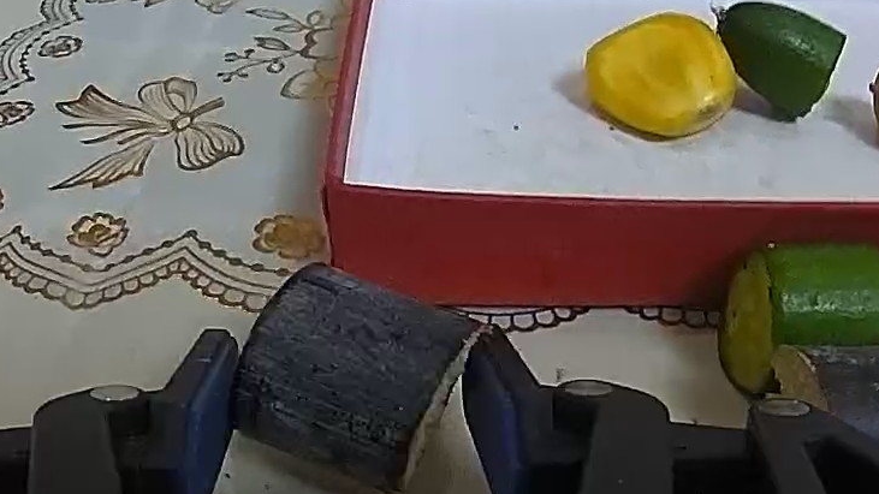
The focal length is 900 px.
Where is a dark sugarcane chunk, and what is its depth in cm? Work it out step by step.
Pixel: (348, 373)
Edges: (249, 333), (442, 411)
Span in pixels = sqrt((442 - 249)**2 + (411 - 333)**2) = 208 px
Actual span ~ 3.3 cm
Depth = focal length * actual span / span in pixels = 900 * 3.3 / 208 = 14.3 cm
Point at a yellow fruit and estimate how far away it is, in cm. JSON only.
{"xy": [655, 75], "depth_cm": 25.8}
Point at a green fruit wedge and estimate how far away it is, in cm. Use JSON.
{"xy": [782, 53], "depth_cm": 25.4}
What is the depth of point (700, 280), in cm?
19.6
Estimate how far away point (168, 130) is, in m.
0.283
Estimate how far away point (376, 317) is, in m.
0.140
